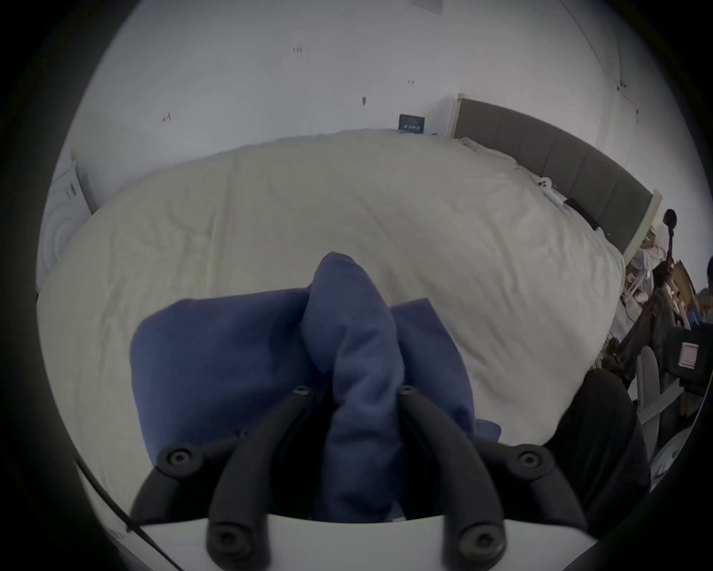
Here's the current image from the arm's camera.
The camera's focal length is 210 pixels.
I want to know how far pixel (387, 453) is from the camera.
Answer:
Somewhere near 6.3 centimeters.
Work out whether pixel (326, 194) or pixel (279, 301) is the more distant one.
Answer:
Pixel (326, 194) is deeper.
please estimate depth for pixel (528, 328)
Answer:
It's about 17.4 centimeters away.
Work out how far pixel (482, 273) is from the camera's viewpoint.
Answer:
Approximately 22.1 centimeters.
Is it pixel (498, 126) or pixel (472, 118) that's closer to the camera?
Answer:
Pixel (498, 126) is the nearer one.
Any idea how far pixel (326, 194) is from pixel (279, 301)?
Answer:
23.3 centimeters
